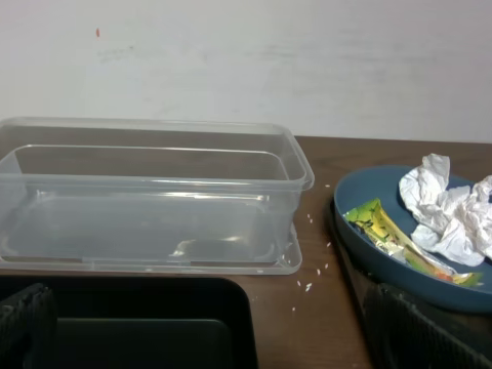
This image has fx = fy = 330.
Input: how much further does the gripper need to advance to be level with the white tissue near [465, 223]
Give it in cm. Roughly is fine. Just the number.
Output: 22
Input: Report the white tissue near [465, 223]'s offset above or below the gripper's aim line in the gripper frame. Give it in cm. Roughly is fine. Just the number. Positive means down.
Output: 12
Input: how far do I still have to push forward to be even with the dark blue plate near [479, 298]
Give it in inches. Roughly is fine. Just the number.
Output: 5
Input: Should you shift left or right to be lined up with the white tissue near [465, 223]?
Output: right
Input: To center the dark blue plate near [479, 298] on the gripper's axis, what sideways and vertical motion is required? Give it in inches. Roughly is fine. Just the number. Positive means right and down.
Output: (8, 5)
